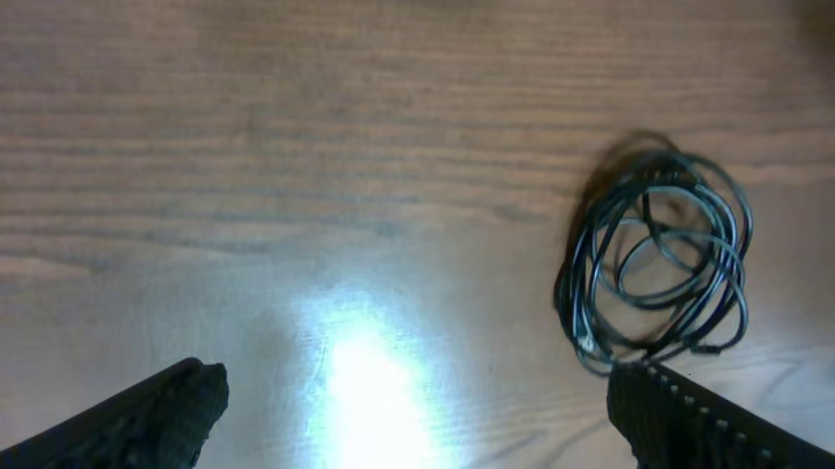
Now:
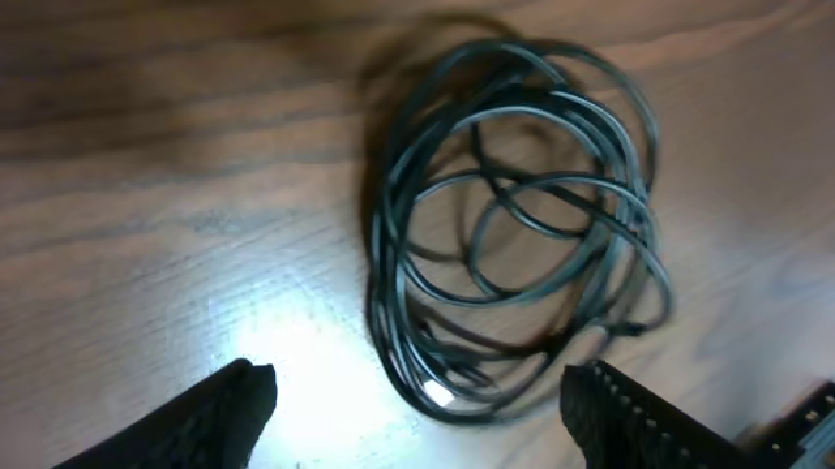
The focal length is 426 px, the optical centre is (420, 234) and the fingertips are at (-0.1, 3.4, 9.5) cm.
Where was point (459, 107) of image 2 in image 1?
[645, 181]
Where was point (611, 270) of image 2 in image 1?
[706, 302]
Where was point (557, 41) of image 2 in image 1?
[699, 157]
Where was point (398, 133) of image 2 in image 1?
[607, 189]
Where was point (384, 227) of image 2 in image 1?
[588, 235]
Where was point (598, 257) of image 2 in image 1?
[700, 293]
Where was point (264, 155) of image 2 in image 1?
[538, 184]
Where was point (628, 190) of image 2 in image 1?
[731, 247]
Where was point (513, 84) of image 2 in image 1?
[674, 176]
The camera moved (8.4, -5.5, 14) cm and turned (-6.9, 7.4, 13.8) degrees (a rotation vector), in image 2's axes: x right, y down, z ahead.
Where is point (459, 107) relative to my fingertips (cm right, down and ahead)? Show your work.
Match in image 1: (645, 181)
Lens distortion: small
Corrected for the turn = (645, 181) rotated by (6.9, -7.4, -13.8) degrees = (560, 88)
Disparity in x = 560 - 459 = 101 px
Pixels from centre = 560 - 420 = 140 px
Depth = (focal length × move right - pixels from centre × move ahead) / disparity = (426 × 8.4 - 140 × 14) / 101 = (3578.4 - 1960) / 101 = 1618.4 / 101 = 16.0 cm
Right of the camera = (x - centre x) × depth / focal length = (459 - 420) × 16.0 / 426 = 1.5 cm
Down from the camera = (y - centre y) × depth / focal length = (107 - 234) × 16.0 / 426 = -4.8 cm
From the fingertips = (right, down, depth) - fingertips = (1.5, -4.8, 16.0) - (-0.1, 3.4, 9.5) = (1.6, -8.2, 6.5) cm
Would the fingertips close on that exact spot? no
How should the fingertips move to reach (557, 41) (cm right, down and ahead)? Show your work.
Match in image 1: (699, 157)
Lens distortion: too large to triangulate
Estimated depth ≈ 19.0 cm
Right of the camera ≈ 6.2 cm
Down from the camera ≈ -8.8 cm
From the fingertips = (right, down, depth) - fingertips = (6.2, -8.8, 19.0) - (-0.1, 3.4, 9.5) = (6.3, -12.2, 9.5) cm
Would the fingertips close on that exact spot? no
